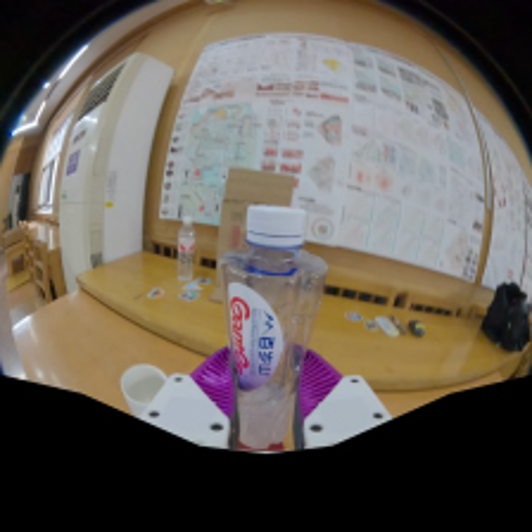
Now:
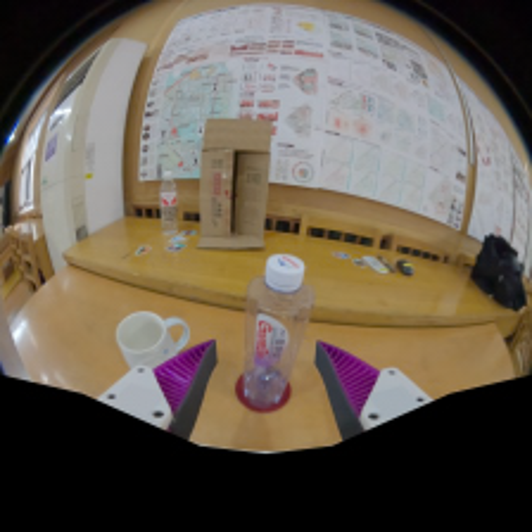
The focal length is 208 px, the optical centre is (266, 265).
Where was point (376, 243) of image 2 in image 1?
[390, 302]
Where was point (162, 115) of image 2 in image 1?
[186, 153]
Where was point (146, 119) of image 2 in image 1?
[170, 155]
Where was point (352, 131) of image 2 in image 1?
[374, 186]
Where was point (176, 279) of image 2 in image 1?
[186, 331]
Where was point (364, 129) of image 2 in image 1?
[386, 183]
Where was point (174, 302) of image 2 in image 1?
[182, 353]
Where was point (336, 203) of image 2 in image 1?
[353, 261]
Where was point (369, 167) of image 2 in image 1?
[388, 224]
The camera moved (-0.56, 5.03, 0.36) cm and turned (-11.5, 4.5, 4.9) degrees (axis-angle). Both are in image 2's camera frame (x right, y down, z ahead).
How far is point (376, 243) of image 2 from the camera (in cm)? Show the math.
Same point in image 1: (390, 302)
Lens distortion: too large to triangulate
Depth: about 80.4 cm
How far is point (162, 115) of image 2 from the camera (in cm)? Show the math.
Same point in image 1: (186, 153)
Lens distortion: too large to triangulate
Depth: about 67.3 cm
